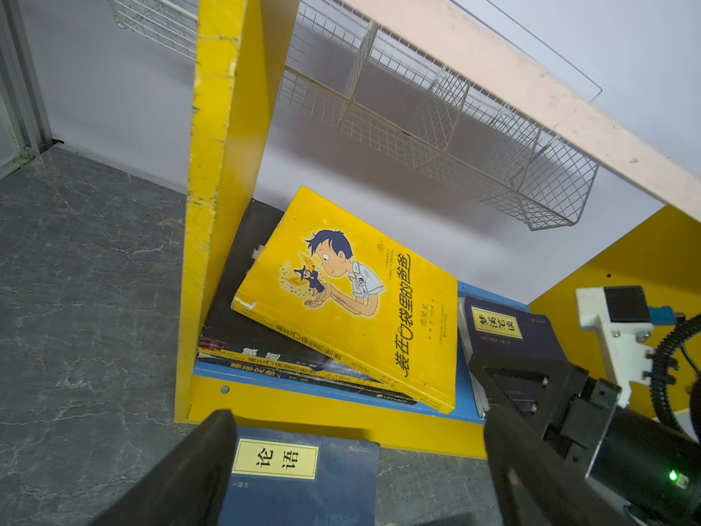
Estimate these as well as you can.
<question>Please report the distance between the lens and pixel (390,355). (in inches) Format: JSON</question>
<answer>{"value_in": 10.5}</answer>
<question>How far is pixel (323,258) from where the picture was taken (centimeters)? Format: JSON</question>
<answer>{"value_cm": 28.5}</answer>
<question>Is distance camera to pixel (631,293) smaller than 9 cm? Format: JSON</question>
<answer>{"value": false}</answer>
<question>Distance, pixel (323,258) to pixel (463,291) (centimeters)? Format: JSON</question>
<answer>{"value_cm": 28.5}</answer>
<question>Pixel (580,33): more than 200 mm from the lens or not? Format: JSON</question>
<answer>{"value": true}</answer>
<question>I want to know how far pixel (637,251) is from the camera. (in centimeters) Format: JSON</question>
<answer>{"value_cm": 39.9}</answer>
